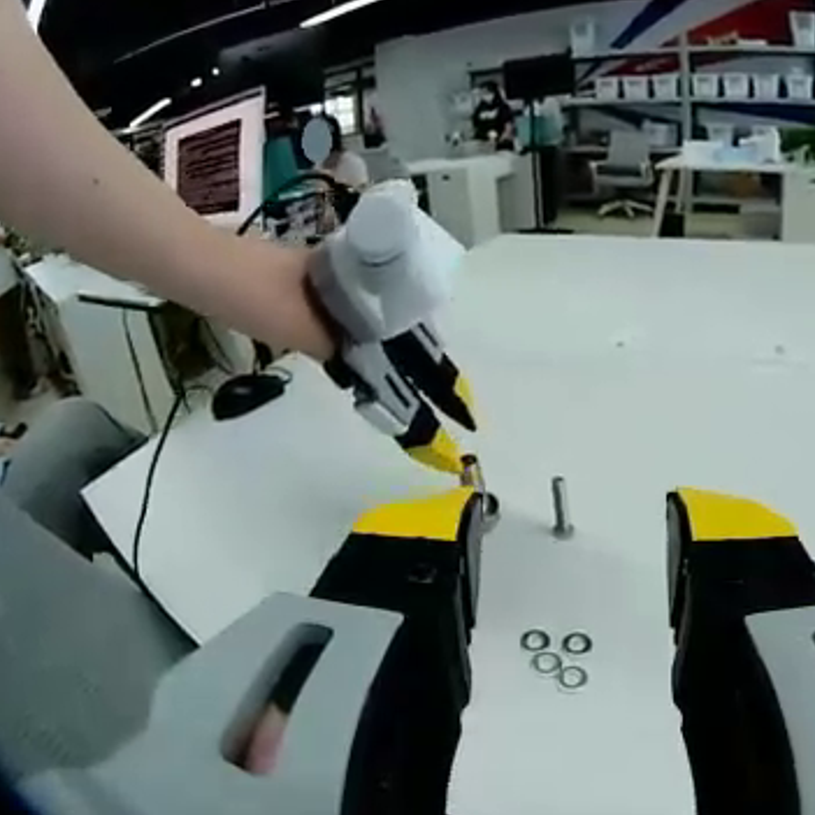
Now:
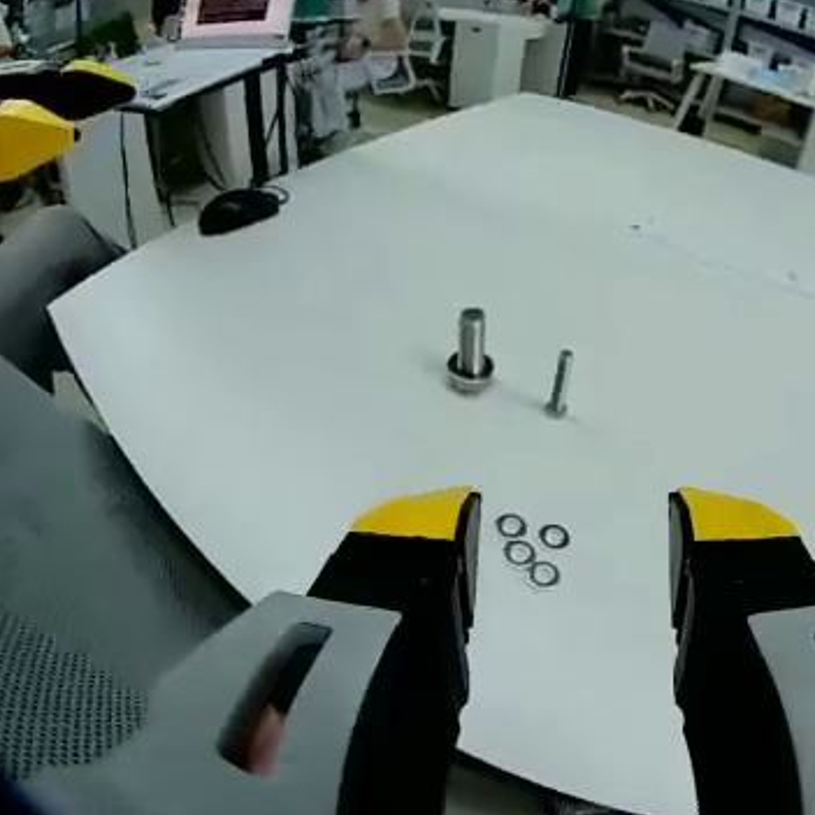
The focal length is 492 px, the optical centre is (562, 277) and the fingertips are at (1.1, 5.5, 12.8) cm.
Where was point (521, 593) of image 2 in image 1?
[549, 697]
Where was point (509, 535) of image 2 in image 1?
[535, 648]
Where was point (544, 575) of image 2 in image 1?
[572, 679]
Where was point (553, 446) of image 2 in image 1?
[565, 565]
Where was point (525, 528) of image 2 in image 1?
[549, 640]
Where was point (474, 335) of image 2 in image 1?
[472, 478]
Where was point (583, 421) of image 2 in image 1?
[590, 536]
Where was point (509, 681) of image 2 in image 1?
[535, 774]
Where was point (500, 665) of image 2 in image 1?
[526, 759]
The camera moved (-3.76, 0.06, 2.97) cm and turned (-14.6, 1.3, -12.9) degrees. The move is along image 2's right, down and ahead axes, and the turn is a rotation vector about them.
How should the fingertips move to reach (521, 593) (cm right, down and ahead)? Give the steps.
In image 1: (549, 697)
Lens distortion: too large to triangulate
Depth by eye ≈ 23.8 cm
Right of the camera ≈ -2.4 cm
Down from the camera ≈ 18.1 cm
Offset = (right, down, depth) - fingertips = (-2.4, 18.1, 23.8) - (1.1, 5.5, 12.8) = (-3.5, 12.6, 11.0) cm
Between the fingers? no
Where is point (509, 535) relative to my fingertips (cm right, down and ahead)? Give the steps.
In image 1: (535, 648)
Lens distortion: too large to triangulate
Depth by eye ≈ 27.0 cm
Right of the camera ≈ -3.2 cm
Down from the camera ≈ 15.8 cm
Offset = (right, down, depth) - fingertips = (-3.2, 15.8, 27.0) - (1.1, 5.5, 12.8) = (-4.3, 10.3, 14.2) cm
Between the fingers? no
